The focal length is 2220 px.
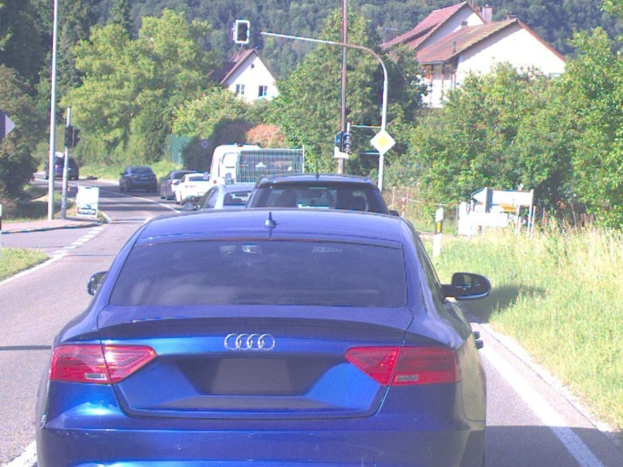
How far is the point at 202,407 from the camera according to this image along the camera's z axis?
8212 millimetres

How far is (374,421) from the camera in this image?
812 centimetres

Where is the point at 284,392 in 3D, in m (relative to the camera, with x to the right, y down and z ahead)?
(-0.10, 0.59, 8.24)

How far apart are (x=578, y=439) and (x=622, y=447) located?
0.42 meters

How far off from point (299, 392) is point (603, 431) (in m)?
5.73

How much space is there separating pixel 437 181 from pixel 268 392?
67.4 meters

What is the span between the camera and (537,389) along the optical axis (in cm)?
1638

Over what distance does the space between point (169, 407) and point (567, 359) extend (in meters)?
10.9

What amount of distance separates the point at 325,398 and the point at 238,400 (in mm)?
335

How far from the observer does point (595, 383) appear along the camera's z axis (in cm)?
1630

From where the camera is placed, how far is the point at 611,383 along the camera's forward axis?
15724 millimetres

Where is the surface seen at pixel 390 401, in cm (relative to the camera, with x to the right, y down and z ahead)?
(28, 60, 796)

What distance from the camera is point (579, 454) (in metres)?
12.5

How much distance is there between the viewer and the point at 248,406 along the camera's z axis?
8.16m

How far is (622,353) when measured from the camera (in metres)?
17.3

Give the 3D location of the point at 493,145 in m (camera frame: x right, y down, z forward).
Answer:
(5.55, -2.66, 67.53)

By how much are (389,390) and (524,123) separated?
201 feet

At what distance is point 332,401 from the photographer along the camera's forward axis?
8.23 meters
